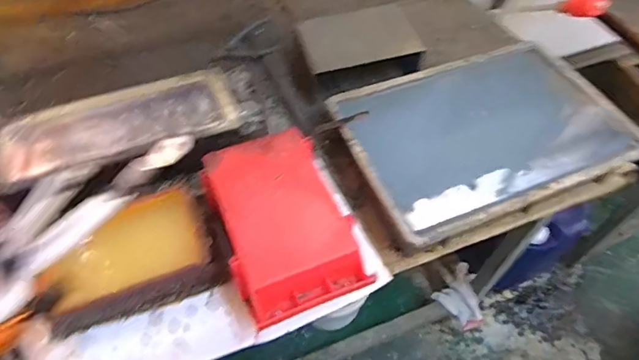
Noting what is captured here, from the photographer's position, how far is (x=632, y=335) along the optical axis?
1.377 metres

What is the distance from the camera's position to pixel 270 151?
609 mm

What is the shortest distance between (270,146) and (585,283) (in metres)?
1.391

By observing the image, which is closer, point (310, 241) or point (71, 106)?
point (310, 241)

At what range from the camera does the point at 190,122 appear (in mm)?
670

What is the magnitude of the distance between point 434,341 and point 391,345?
0.138m

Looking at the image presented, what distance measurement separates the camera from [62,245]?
36.2 cm

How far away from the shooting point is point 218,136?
66.7 cm

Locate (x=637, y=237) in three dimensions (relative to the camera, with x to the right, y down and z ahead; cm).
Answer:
(120.6, 21.9, 170.0)

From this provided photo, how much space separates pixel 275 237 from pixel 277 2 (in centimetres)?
69.4

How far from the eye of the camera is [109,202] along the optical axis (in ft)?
1.179

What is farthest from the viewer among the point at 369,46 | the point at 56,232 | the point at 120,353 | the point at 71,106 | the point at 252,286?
the point at 369,46

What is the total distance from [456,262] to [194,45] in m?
0.965

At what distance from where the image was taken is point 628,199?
46.23 inches

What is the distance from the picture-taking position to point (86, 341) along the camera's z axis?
0.564 meters

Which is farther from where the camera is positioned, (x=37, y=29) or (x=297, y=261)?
(x=37, y=29)

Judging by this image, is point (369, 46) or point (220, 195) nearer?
point (220, 195)

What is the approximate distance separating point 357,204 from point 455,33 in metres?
0.521

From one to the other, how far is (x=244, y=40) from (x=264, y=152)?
0.392 metres

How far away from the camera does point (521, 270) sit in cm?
138.5

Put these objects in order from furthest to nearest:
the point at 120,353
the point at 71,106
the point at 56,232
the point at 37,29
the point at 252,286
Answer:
the point at 37,29
the point at 71,106
the point at 120,353
the point at 252,286
the point at 56,232

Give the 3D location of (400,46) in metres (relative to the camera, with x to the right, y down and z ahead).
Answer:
(0.141, -0.233, 0.781)

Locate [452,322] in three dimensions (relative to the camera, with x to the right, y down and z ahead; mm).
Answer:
(409, 441, 1383)
